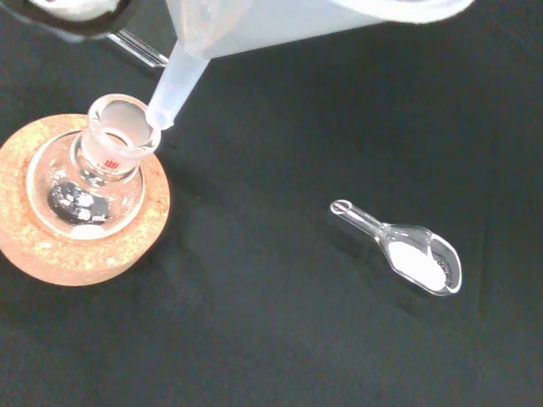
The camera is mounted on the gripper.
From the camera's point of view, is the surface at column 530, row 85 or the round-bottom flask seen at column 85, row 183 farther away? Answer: The surface at column 530, row 85
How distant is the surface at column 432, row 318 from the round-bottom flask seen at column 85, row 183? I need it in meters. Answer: 0.247 m
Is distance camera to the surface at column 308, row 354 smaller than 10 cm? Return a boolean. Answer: False
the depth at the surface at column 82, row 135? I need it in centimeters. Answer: 19.9 cm
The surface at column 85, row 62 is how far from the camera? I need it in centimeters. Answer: 29.7 cm
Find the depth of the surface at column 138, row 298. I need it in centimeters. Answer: 26.3 cm
